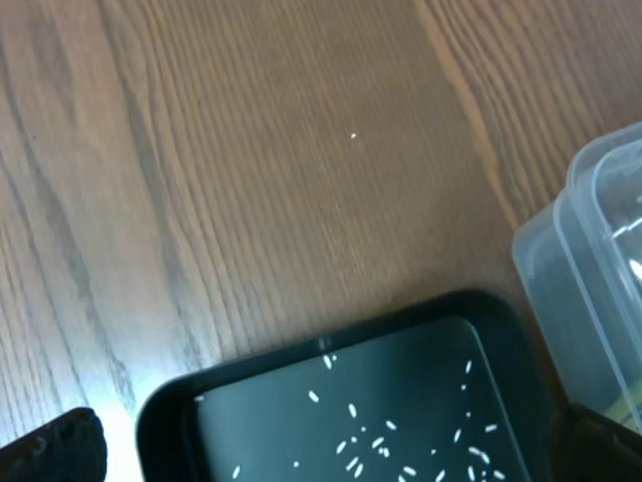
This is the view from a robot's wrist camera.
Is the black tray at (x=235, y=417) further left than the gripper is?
yes

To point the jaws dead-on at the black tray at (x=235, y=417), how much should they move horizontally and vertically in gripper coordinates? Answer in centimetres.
left: 4.6, then down: 11.5

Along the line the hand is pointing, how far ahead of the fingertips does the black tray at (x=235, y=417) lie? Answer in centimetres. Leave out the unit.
12.4

